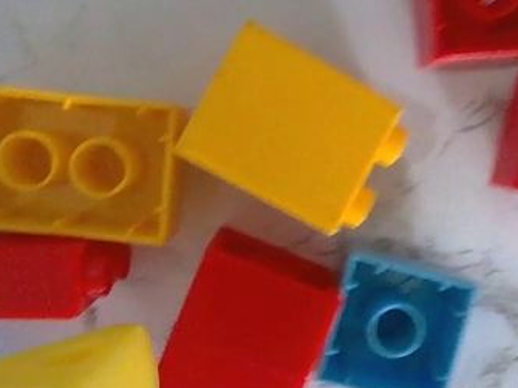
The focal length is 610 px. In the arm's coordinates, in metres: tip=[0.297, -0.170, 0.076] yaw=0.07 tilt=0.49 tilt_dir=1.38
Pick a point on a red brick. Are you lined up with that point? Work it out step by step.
Red brick: at (248, 336)
Where the gripper would land: (319, 301)
Offset right in the picture ≈ -0.015 m
Offset up in the picture ≈ -0.007 m
Picture right, in the arm's axes = (cos(yaw), sin(yaw)) = (cos(0.07), sin(0.07)) = (0.998, 0.070)
Picture up, in the arm's axes = (-sin(yaw), cos(yaw)) = (-0.070, 0.998)
Move = offset right * picture right + offset up * picture up = -0.015 * (0.998, 0.070) + (-0.007) * (-0.070, 0.998) = (-0.014, -0.008) m
New position = tip + move = (0.297, -0.170) + (-0.014, -0.008) = (0.283, -0.178) m
Length of the move = sqrt((-0.014)^2 + (-0.008)^2) = 0.016 m
Lined up (within 0.02 m)? 0.016 < 0.02, so yes
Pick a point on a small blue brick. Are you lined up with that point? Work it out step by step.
Small blue brick: at (395, 328)
Where the gripper would land: (319, 301)
Offset right in the picture ≈ 0.020 m
Offset up in the picture ≈ -0.010 m
Picture right, in the arm's axes = (cos(yaw), sin(yaw)) = (cos(0.07), sin(0.07)) = (0.998, 0.070)
Picture up, in the arm's axes = (-sin(yaw), cos(yaw)) = (-0.070, 0.998)
Move = offset right * picture right + offset up * picture up = 0.020 * (0.998, 0.070) + (-0.010) * (-0.070, 0.998) = (0.021, -0.009) m
New position = tip + move = (0.297, -0.170) + (0.021, -0.009) = (0.318, -0.179) m
Length of the move = sqrt(0.021^2 + (-0.009)^2) = 0.023 m
Lined up (within 0.02 m)? 0.023 >= 0.02, so no
